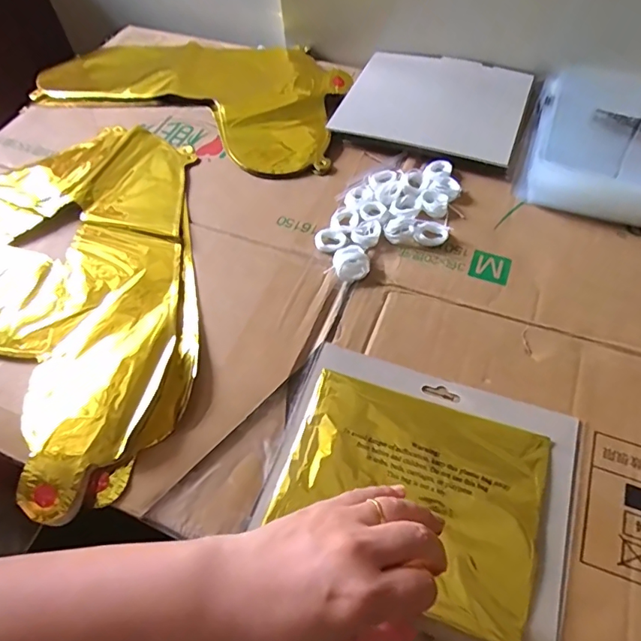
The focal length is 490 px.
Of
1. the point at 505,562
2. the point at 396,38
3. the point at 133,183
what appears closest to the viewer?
the point at 505,562

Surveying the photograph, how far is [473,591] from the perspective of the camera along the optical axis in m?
0.293

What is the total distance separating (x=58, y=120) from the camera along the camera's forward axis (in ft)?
2.017

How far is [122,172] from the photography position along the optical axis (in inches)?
20.74

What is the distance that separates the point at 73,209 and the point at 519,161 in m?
0.453

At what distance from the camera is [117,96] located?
0.636 meters

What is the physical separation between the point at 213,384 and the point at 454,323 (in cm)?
20.0

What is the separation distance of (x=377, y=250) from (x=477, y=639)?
1.000ft

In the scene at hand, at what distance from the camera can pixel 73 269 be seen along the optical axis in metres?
0.450

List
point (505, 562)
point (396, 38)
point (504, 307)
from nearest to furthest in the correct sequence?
point (505, 562)
point (504, 307)
point (396, 38)

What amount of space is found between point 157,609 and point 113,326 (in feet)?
0.780

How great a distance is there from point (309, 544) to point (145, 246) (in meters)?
0.317

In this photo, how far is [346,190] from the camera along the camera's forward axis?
0.502 meters

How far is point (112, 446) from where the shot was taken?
34.7 centimetres

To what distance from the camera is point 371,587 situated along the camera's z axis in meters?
0.234

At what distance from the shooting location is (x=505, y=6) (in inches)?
29.48

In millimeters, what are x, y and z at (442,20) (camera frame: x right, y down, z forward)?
(182, -448, 735)

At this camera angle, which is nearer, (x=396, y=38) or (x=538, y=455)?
(x=538, y=455)

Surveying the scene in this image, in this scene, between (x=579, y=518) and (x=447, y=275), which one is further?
(x=447, y=275)

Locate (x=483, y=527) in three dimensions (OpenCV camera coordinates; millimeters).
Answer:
(104, 132, 314)

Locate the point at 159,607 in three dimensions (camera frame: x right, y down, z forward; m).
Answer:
(-0.078, 0.139, 0.238)

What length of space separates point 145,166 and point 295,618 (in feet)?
1.541

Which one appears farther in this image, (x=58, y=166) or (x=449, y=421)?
(x=58, y=166)
